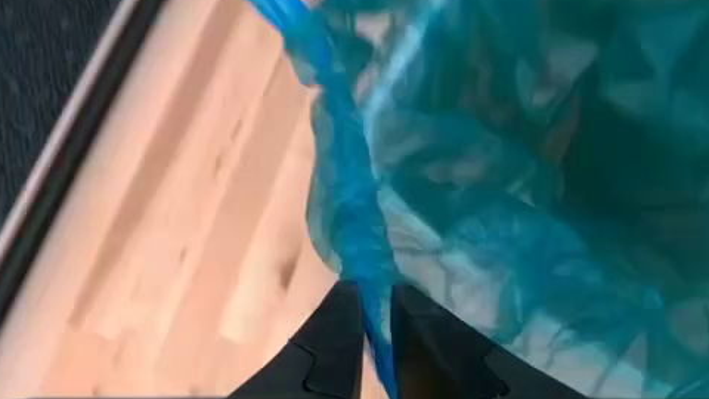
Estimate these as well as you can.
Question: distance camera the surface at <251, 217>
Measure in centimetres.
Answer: 43.7

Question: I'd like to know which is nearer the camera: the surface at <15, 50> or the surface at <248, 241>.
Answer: surface at <248, 241>

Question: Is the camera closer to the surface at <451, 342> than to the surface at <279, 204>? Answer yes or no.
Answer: Yes

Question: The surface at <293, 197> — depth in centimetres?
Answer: 44.4

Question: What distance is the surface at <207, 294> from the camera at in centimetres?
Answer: 41.4

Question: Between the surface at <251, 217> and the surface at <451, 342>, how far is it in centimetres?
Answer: 37.8

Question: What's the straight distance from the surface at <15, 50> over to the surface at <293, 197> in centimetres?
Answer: 57.8

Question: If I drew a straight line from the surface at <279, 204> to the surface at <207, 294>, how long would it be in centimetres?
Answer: 10.3

